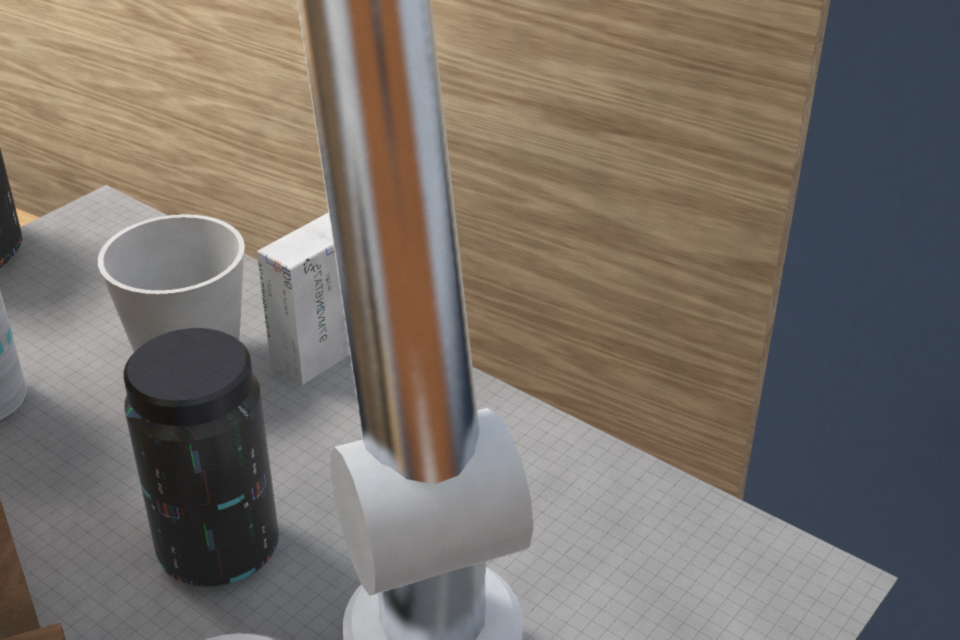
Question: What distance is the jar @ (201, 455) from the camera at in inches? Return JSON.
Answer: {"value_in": 22.2}

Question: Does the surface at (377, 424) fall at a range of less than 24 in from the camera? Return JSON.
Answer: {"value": true}

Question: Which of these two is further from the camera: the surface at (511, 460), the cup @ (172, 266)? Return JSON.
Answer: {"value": "cup @ (172, 266)"}

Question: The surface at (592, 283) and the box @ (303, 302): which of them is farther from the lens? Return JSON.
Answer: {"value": "surface at (592, 283)"}

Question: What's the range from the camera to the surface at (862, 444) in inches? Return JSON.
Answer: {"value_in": 82.1}

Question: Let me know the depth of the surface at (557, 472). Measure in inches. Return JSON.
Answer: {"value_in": 27.1}

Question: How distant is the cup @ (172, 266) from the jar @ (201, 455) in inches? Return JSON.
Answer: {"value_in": 8.9}

